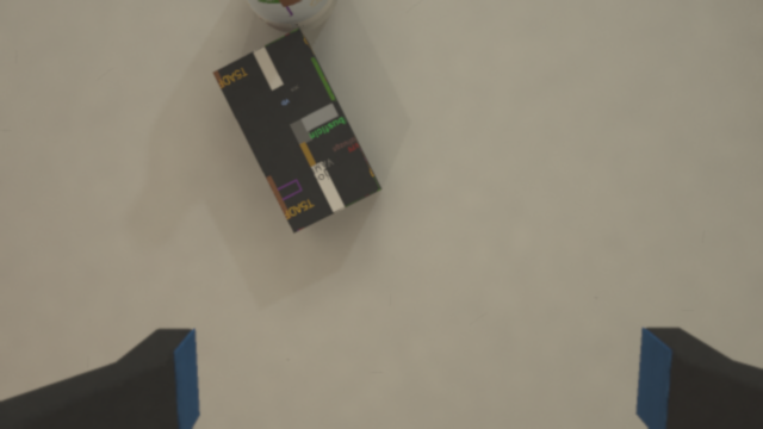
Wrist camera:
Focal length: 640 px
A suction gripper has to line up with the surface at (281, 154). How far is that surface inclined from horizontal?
about 0 deg
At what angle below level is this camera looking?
about 87 deg
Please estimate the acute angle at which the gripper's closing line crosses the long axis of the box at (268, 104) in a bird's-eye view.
about 64 deg
